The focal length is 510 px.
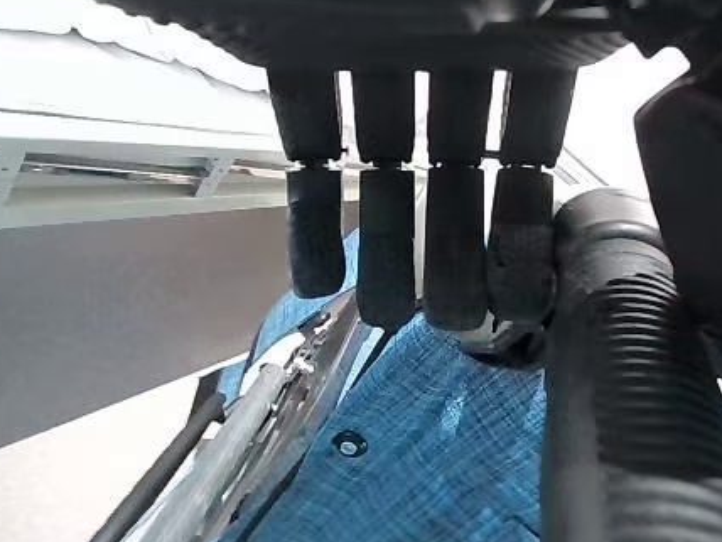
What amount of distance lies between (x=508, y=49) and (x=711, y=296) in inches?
1.84

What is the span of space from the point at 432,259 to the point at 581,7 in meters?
0.058

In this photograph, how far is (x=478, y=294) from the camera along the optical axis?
106mm

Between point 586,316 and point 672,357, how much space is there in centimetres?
1.4

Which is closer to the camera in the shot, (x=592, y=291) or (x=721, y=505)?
(x=721, y=505)

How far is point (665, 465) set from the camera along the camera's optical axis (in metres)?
0.051

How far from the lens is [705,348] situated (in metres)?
0.068

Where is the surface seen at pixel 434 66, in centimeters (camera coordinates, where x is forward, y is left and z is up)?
(8.4, -1.2, 3.4)

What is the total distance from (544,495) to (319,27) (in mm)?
66

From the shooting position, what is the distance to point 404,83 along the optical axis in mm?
106

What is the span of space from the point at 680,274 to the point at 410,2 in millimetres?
53

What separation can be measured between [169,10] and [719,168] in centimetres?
6.9

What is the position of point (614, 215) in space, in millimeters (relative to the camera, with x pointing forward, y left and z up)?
(94, -50, 11)

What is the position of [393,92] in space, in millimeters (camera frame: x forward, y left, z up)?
(107, -7, 38)

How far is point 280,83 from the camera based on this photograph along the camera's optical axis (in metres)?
0.110

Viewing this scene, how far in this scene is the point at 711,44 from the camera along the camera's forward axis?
0.177 ft

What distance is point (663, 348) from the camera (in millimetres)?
64

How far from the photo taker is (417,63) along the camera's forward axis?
0.269ft

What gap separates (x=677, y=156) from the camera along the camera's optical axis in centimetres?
6.1

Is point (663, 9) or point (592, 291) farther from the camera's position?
point (592, 291)

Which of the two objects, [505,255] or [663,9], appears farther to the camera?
[505,255]
